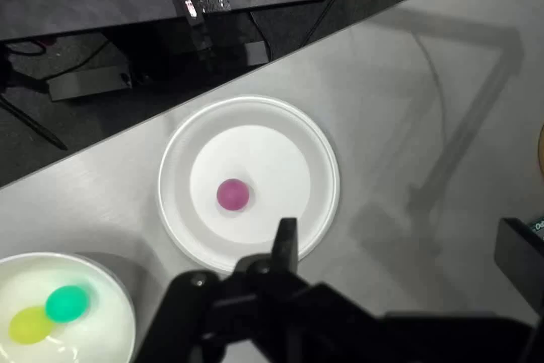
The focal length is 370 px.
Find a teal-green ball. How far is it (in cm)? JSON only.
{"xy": [68, 300], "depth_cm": 40.6}
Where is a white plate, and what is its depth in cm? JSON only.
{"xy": [249, 140], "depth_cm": 47.0}
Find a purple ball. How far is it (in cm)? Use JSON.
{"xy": [233, 189], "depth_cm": 44.0}
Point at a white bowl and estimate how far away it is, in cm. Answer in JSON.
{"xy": [92, 339], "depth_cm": 43.3}
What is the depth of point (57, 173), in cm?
42.6
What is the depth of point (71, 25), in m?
0.52
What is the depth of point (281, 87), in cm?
47.9
